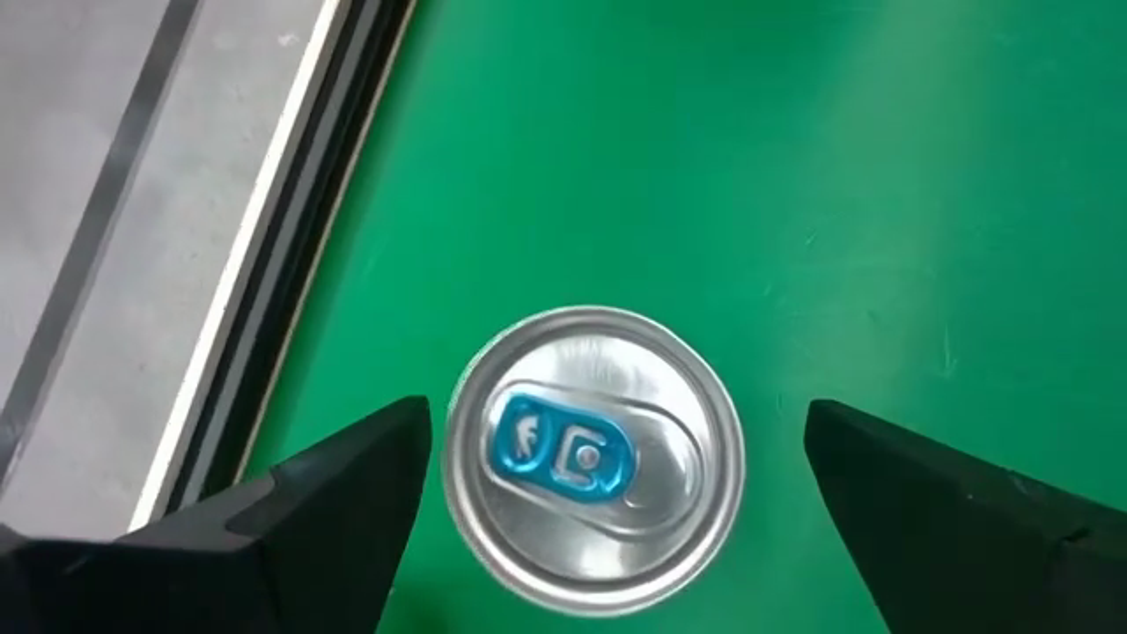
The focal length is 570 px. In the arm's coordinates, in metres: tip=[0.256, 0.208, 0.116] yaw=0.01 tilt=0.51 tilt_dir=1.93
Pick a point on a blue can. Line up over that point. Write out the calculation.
Blue can: pixel (596, 467)
Spot straight below the gripper: (621, 421)
Gap right in the image ≈ -0.002 m
Gap up in the image ≈ -0.007 m
Image right, in the arm's axes = (cos(yaw), sin(yaw)) = (cos(0.01), sin(0.01)) = (1.000, 0.010)
Image up, in the arm's axes = (-sin(yaw), cos(yaw)) = (-0.010, 1.000)
Move = gap right · image right + gap up · image up = -0.002 · (1.000, 0.010) + (-0.007) · (-0.010, 1.000) = (-0.002, -0.007) m
Target = tip + move = (0.256, 0.208) + (-0.002, -0.007) = (0.254, 0.201) m
Length of the move = √((-0.002)² + (-0.007)²) = 0.007 m
Already lined up (within 0.02 m)? 0.007 < 0.02, so yes
